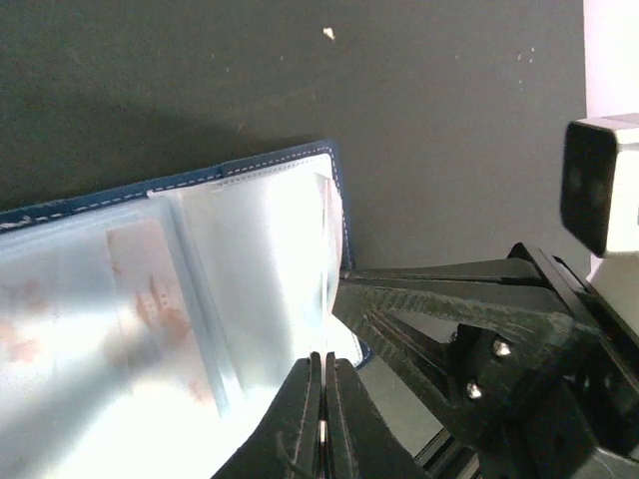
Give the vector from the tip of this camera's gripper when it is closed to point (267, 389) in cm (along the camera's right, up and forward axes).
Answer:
(-1.8, -1.6, 3.5)

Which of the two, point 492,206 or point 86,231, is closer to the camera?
point 86,231

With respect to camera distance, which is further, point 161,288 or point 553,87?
point 553,87

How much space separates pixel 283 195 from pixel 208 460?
87 millimetres

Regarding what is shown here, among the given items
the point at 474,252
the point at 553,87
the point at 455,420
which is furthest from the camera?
the point at 553,87

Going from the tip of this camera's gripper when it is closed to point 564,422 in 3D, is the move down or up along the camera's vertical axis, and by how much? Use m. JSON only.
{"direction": "down", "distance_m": 0.022}

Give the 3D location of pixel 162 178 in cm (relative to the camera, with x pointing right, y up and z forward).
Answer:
(-4.7, 1.9, 11.7)

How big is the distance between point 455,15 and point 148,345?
260mm

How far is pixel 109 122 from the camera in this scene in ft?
0.350

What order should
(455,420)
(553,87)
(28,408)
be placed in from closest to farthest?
(28,408), (455,420), (553,87)

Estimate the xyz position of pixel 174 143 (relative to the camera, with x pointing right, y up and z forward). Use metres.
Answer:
(-0.045, 0.031, 0.120)

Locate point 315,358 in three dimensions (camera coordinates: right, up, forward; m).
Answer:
(-0.001, -0.026, 0.089)

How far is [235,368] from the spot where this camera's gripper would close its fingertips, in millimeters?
39

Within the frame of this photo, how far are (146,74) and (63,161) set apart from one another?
0.035 metres

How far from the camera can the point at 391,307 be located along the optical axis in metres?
0.144

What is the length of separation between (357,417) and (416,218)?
16.8cm

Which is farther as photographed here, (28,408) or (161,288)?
(161,288)

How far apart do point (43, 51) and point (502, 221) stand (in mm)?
301

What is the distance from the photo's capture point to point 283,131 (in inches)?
5.91

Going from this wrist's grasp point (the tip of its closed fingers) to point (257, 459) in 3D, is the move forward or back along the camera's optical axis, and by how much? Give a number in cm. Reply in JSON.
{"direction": "back", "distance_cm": 4.3}

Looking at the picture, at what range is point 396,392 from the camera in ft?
0.683

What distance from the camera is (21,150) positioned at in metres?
0.093

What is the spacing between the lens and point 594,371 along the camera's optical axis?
122 mm

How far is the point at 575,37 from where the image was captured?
1.512ft

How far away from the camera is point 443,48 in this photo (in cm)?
23.8

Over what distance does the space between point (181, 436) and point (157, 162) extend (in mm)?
80

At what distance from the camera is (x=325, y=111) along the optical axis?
6.55 inches
